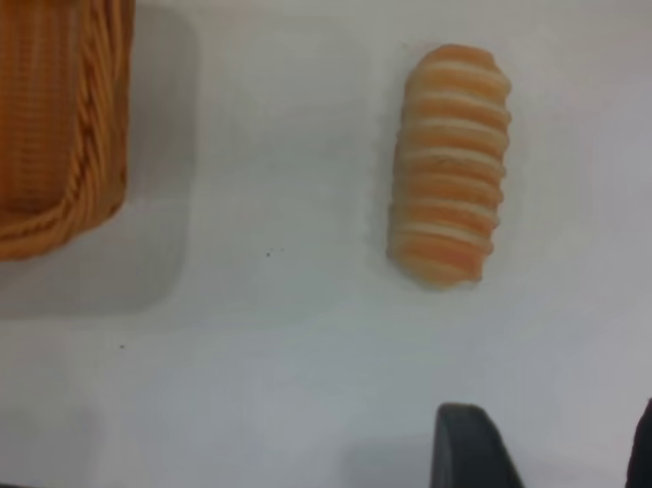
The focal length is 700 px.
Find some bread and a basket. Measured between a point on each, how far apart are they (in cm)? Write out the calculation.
Bread: pixel (453, 138), depth ≈ 39.3 cm
Basket: pixel (23, 79), depth ≈ 44.2 cm
Gap across the image ≈ 26.1 cm
Depth gap = 44.2 − 39.3 = 4.9 cm
Distance = √(gap across the image² + depth gap²) = √(26.1² + 4.9²) = 26.6 cm
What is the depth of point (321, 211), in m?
0.428
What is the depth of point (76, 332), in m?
0.415
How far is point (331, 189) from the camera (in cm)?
43.1
